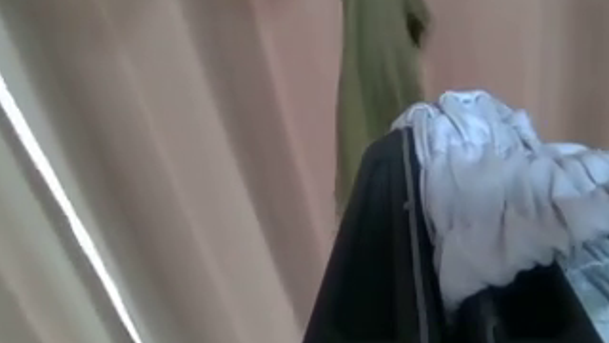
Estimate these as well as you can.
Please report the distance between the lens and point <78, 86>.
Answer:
616 mm.
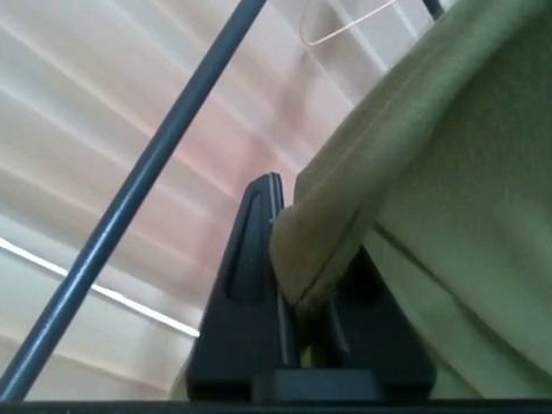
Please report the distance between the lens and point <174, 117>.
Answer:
251 mm.
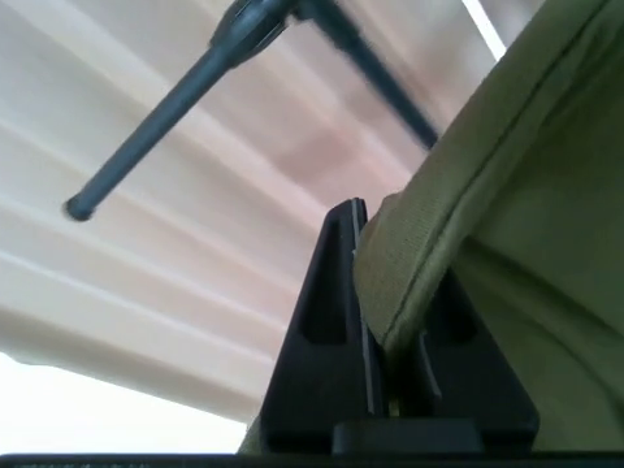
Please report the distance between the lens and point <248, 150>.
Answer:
619 mm.
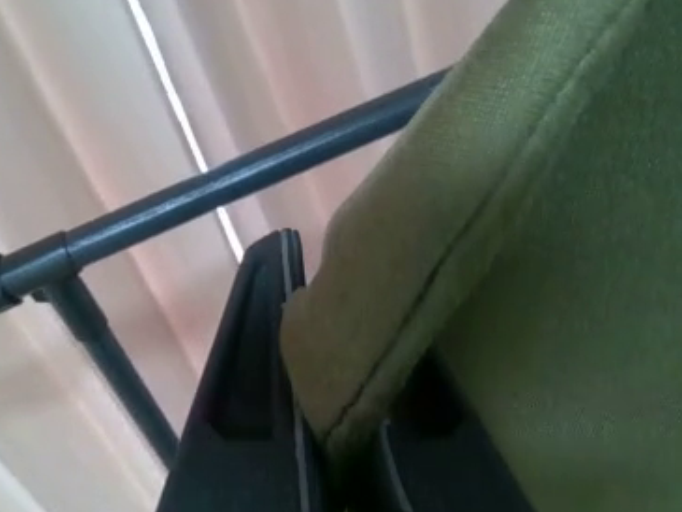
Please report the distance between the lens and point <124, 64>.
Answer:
479 mm.
